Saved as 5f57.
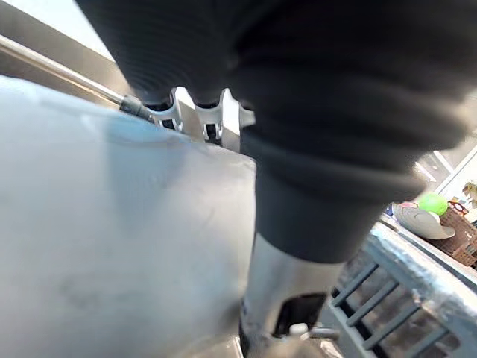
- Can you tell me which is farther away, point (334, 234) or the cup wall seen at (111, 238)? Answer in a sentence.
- Between point (334, 234) and the cup wall seen at (111, 238), the greater distance from the camera belongs to the cup wall seen at (111, 238).
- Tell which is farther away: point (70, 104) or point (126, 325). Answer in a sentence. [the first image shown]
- Given point (70, 104) and point (126, 325), the farther one from the lens is point (70, 104).
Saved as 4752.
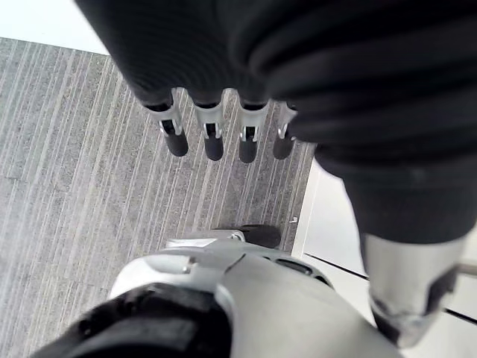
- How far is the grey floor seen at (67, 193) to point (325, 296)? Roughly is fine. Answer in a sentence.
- The actual distance between the grey floor seen at (67, 193) and point (325, 296) is close to 73 cm.
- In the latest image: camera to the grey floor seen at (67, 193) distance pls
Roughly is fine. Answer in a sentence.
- The distance from the camera to the grey floor seen at (67, 193) is 61 cm.
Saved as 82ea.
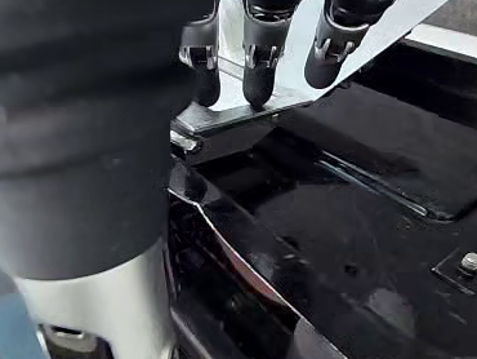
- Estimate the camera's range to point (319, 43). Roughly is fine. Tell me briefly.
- The z-distance from the camera to point (319, 43) is 16 cm.
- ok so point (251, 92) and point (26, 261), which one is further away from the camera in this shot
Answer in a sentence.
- In terms of distance to the camera, between point (251, 92) and point (26, 261) the larger belongs to point (251, 92).
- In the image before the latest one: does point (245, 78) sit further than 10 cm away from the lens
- No
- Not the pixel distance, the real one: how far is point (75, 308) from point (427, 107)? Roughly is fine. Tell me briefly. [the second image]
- distance from point (75, 308) to point (427, 107) is roughly 80 cm
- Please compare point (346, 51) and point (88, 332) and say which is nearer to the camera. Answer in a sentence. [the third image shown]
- Of point (346, 51) and point (88, 332), the one in front from the camera's view is point (88, 332).
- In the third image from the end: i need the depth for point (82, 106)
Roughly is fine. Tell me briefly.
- Point (82, 106) has a depth from the camera of 10 cm.
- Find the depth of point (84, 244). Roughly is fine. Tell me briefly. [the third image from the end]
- Along the camera's viewing axis, point (84, 244) is 8 cm out.
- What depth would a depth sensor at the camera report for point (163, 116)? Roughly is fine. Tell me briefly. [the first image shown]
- The distance from the camera to point (163, 116) is 14 cm.
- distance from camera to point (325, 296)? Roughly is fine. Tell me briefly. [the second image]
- Point (325, 296) appears at a camera distance of 8 cm.
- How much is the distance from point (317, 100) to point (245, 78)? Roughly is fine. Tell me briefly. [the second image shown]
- The straight-line distance between point (317, 100) and point (245, 78) is 3 cm.
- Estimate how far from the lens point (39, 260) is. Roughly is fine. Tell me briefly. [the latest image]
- Point (39, 260) sits 6 cm from the camera.
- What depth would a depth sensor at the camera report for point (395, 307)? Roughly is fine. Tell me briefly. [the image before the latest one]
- The photo places point (395, 307) at a depth of 8 cm.
